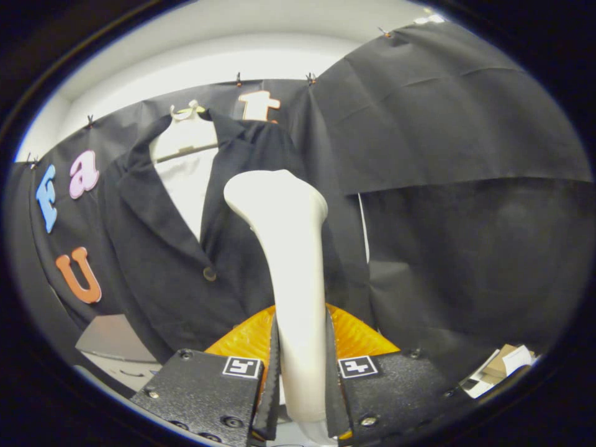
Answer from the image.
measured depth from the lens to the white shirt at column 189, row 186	0.29 m.
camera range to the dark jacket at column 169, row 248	0.26 m.
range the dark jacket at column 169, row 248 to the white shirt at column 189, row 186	0.12 m.
